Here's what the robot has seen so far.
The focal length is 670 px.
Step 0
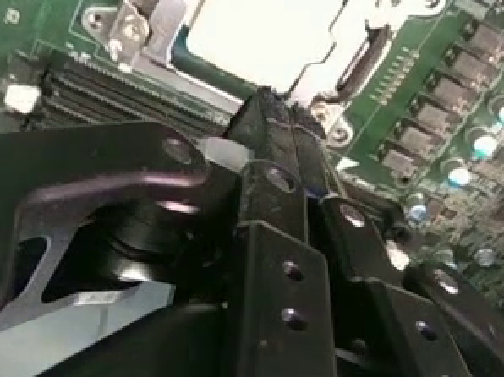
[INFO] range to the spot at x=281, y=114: 15.6 cm
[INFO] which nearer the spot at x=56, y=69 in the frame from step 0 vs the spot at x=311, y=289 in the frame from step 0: the spot at x=311, y=289 in the frame from step 0
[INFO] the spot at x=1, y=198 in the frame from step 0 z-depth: 8.0 cm
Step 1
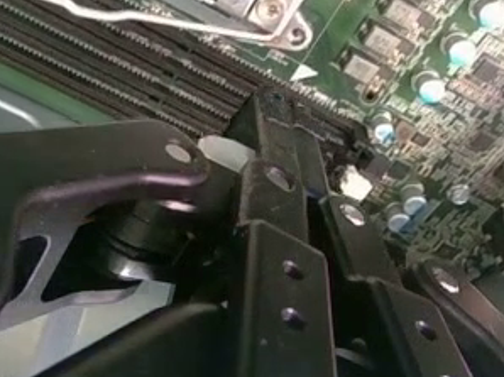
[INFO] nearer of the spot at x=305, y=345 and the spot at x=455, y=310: the spot at x=305, y=345
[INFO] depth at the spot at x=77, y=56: 21.0 cm
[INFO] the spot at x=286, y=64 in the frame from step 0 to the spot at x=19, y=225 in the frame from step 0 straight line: 15.4 cm
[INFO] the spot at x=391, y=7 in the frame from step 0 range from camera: 21.2 cm
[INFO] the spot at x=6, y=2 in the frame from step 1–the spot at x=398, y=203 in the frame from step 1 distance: 14.8 cm
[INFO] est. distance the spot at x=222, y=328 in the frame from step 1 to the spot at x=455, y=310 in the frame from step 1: 4.6 cm
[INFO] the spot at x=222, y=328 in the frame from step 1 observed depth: 8.4 cm
